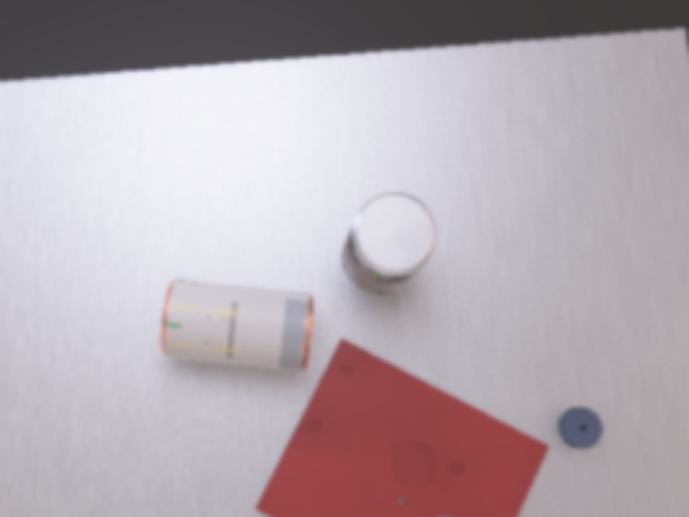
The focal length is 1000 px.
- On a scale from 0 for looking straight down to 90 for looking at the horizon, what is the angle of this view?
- 10°
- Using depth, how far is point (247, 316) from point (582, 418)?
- 12 in
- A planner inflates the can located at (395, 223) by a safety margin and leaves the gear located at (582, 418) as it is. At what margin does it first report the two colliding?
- 7 in
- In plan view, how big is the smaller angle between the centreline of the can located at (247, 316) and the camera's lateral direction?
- 5°
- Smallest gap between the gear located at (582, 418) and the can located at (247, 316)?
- 9 in
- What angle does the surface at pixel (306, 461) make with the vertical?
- 90°
